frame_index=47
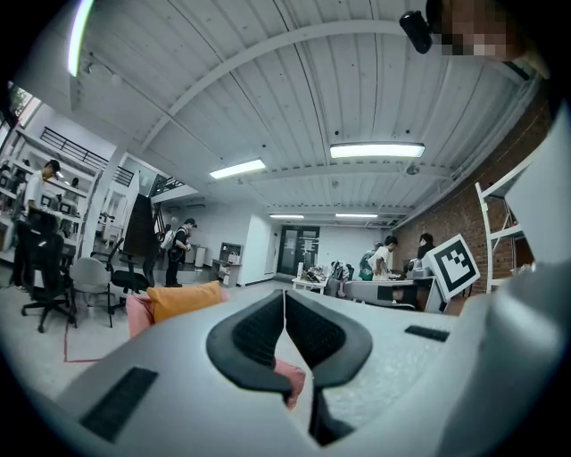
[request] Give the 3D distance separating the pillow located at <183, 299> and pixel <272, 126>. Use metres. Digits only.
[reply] 2.15
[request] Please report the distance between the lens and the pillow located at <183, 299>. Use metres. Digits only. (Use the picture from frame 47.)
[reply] 0.51
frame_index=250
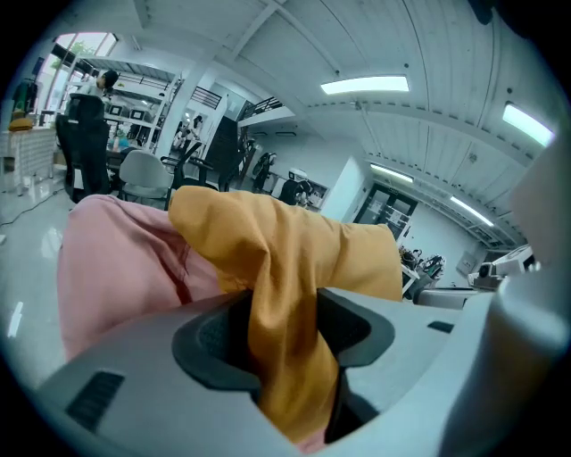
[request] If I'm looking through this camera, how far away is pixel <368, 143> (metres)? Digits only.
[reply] 2.82
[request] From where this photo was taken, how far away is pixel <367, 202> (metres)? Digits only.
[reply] 4.72
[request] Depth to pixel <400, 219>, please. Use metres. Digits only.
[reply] 3.93
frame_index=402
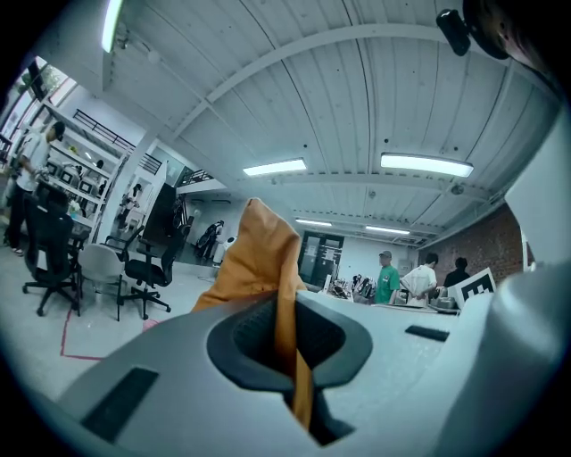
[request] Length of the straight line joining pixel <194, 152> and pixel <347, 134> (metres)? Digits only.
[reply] 3.13
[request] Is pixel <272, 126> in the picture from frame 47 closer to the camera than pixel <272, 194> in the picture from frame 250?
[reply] Yes
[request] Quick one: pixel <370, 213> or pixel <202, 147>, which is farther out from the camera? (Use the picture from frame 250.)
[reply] pixel <370, 213>
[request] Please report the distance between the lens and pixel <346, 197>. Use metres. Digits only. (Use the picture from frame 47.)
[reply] 3.45
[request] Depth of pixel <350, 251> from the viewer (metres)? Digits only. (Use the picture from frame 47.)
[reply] 5.10
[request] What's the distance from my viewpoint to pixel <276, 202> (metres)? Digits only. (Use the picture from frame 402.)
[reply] 4.46
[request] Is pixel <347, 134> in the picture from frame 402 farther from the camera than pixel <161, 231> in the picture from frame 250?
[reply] Yes
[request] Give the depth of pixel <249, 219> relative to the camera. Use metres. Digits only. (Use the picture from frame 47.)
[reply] 4.33
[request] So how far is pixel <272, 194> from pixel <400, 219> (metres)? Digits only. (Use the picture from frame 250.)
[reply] 4.70
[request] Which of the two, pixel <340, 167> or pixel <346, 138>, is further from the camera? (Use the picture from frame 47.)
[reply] pixel <340, 167>
